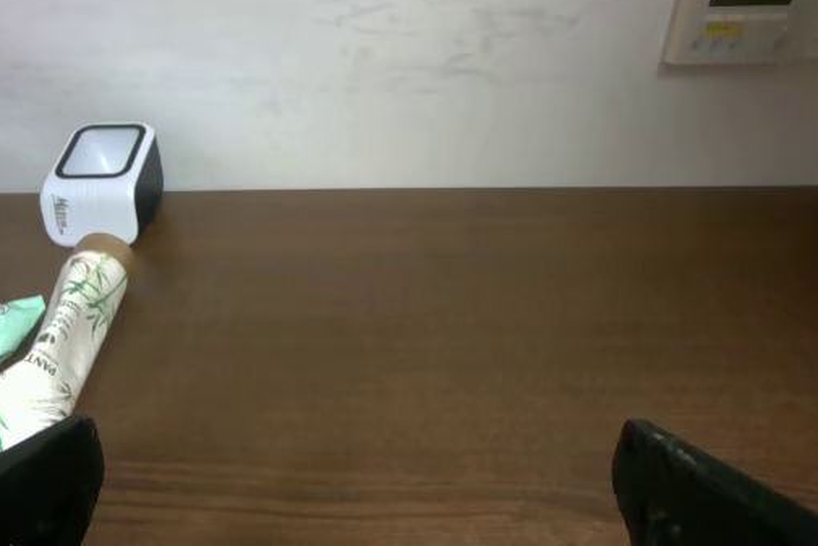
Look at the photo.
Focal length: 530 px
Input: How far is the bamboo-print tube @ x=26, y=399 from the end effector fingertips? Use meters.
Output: It's 0.270 m.
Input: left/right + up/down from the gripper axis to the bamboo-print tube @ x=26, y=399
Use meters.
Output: Go 0.183 m to the left and 0.123 m down.
